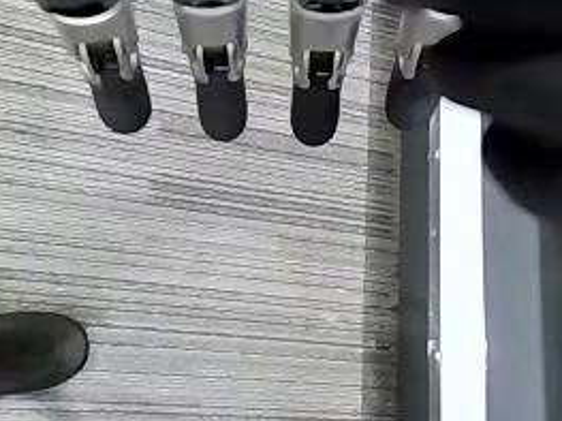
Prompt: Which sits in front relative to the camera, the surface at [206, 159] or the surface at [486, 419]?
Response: surface at [486, 419]

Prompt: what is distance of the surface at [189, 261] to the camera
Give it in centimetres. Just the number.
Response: 62.3

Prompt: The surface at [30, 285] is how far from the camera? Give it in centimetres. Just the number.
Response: 57.3

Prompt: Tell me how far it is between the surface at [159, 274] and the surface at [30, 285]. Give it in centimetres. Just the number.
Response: 10.8

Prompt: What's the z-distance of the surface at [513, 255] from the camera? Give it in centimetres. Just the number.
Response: 56.7

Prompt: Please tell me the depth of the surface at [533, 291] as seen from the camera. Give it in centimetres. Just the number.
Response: 56.8

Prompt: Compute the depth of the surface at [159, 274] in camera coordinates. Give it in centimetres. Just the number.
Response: 61.1

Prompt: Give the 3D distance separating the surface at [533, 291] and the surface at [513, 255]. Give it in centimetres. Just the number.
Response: 3.6

